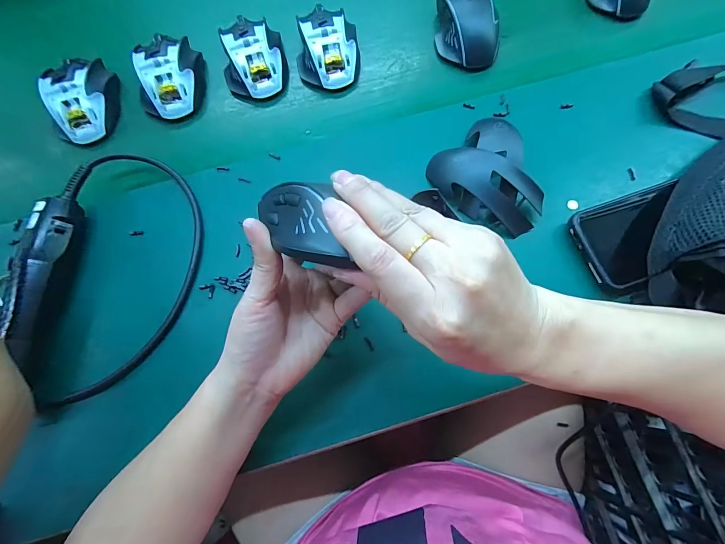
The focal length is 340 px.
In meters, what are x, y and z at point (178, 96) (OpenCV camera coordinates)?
(-0.212, -0.202, 0.390)

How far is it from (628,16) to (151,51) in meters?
0.575

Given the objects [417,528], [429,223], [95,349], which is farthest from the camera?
[95,349]

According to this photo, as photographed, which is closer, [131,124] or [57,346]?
[57,346]

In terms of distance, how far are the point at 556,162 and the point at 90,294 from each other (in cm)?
50.4

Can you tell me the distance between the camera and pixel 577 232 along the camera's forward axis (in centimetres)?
31.8

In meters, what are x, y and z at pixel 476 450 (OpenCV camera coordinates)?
(0.139, 0.216, 0.410)

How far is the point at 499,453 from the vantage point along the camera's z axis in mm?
390

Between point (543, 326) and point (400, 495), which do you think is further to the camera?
point (400, 495)

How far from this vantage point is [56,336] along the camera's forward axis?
0.306 meters

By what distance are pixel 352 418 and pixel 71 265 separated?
1.007ft

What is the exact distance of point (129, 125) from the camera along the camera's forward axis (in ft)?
1.348

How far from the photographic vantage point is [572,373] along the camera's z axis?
17.9cm

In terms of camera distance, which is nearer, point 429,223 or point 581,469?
point 429,223

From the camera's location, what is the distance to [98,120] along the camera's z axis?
39.3cm

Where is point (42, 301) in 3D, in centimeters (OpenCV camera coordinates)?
(-28.7, 2.7, 30.3)

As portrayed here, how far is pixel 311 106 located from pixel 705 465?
51.6 cm

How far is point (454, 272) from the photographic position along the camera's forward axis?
15.0cm

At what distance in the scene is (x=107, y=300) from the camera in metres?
0.352

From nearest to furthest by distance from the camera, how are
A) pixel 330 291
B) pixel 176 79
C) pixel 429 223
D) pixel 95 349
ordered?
pixel 429 223 → pixel 330 291 → pixel 95 349 → pixel 176 79

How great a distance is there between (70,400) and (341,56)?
0.433 metres

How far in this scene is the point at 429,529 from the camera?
0.953ft

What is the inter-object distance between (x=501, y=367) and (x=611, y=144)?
1.110ft
